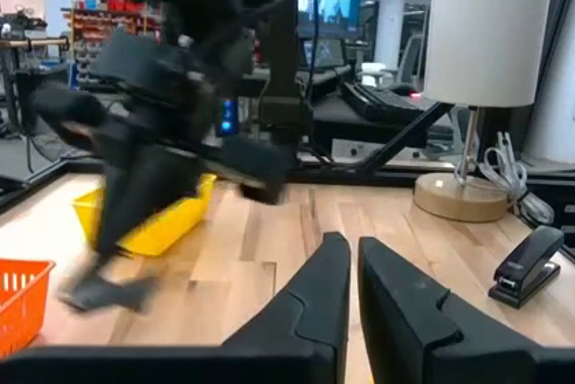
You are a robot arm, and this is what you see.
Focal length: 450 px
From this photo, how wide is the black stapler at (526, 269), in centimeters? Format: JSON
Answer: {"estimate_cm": 4.6}
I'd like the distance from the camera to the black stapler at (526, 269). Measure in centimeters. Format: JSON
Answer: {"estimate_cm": 42.7}
